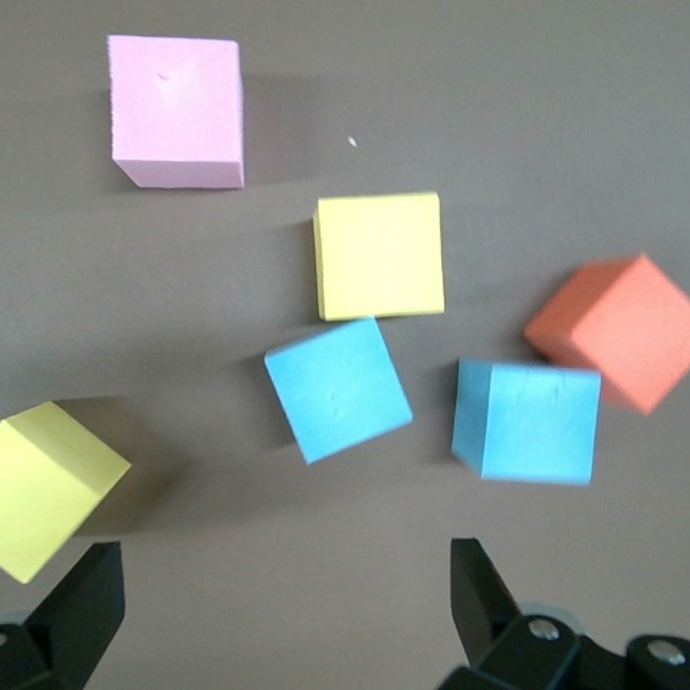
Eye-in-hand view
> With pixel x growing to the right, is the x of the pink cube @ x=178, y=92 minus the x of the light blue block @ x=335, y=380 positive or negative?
negative
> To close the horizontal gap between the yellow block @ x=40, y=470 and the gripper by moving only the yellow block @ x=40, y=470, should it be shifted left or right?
right
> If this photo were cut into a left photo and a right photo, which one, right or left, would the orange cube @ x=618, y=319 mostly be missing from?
left
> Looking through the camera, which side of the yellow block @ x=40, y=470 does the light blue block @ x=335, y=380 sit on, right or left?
right
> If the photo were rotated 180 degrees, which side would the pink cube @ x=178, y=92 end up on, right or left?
right
